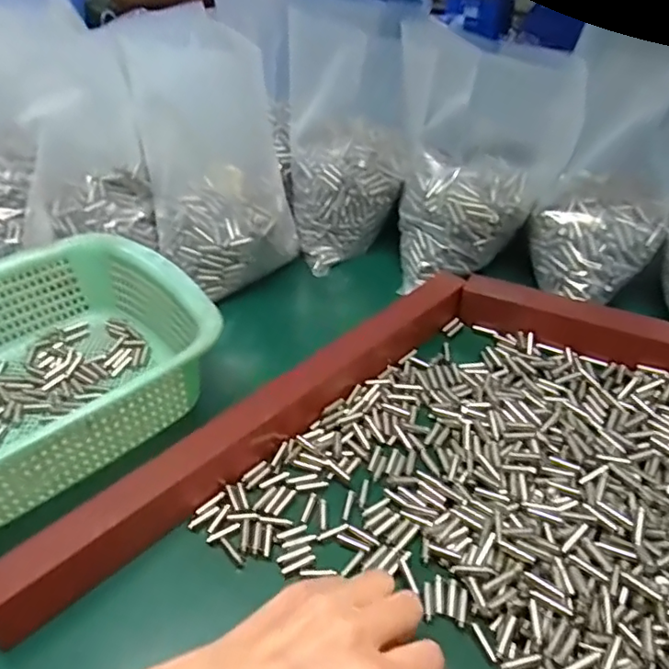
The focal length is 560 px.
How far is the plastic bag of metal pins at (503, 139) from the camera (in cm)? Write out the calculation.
Edges: (408, 20), (408, 293)
Actual size ≈ 24.3 cm
Size in the image = 293 - 20 = 273 px
Distance = focal length * actual size / size in the image = 560 * 24.3 / 273 = 49.8 cm
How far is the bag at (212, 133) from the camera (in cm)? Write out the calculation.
Edges: (173, 7), (243, 285)
Actual size ≈ 25.6 cm
Size in the image = sqrt((243 - 173)^2 + (285 - 7)^2) = 287 px
Distance = focal length * actual size / size in the image = 560 * 25.6 / 287 = 50.0 cm
